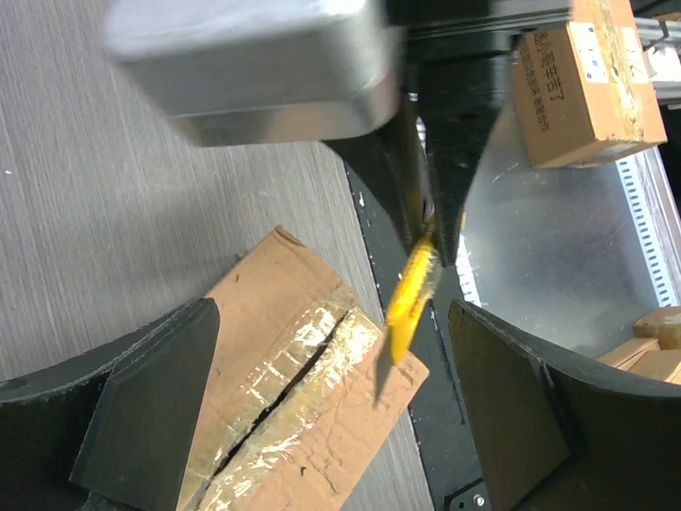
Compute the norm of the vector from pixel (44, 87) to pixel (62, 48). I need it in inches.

approximately 1.6 inches

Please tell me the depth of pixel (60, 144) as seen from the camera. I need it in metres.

approximately 0.342 metres

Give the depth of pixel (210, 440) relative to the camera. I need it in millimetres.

approximately 257 millimetres

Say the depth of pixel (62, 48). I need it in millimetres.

approximately 354 millimetres

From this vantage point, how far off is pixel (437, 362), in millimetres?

approximately 454 millimetres

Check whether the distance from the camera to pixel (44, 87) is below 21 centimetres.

no

